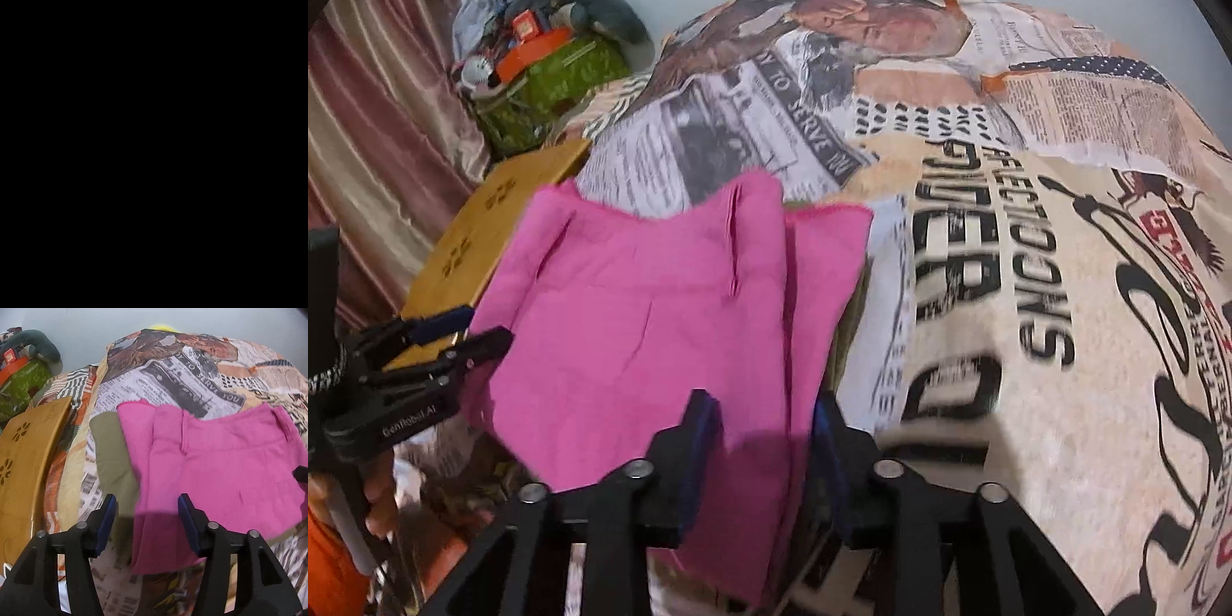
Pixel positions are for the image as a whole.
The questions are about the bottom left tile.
the olive garment at (113, 460) depth estimate - 14.7 cm
more remote of the point at (137, 393) and the point at (188, 362) - the point at (188, 362)
Euclidean the olive garment at (113, 460)–the point at (137, 393) - 15.2 cm
the point at (108, 576) distance to camera - 10.4 cm
which nearer the point at (215, 502) or the point at (141, 376) - the point at (215, 502)
